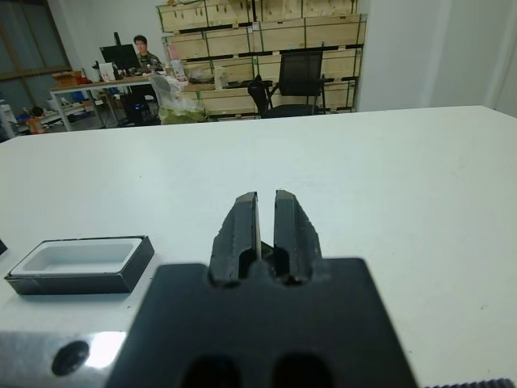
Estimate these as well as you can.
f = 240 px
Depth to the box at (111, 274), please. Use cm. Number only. 18.7
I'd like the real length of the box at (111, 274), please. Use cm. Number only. 11.1
